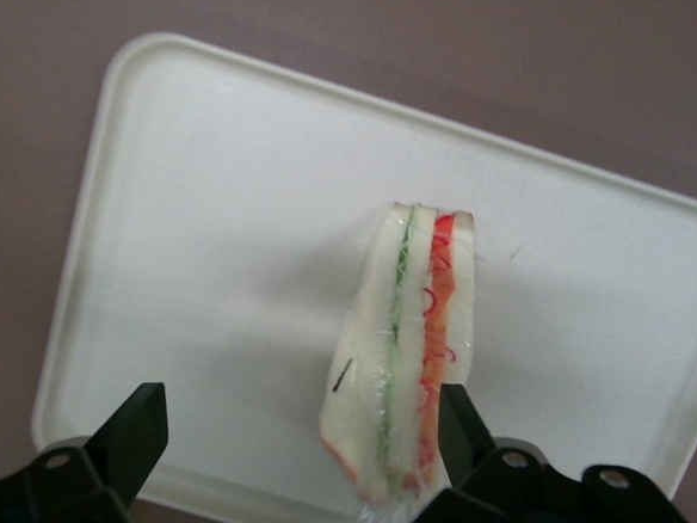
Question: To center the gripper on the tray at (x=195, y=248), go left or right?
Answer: left

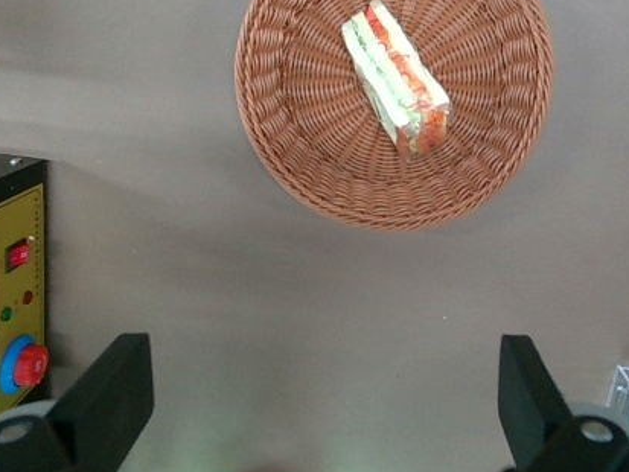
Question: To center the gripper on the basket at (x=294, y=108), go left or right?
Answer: left

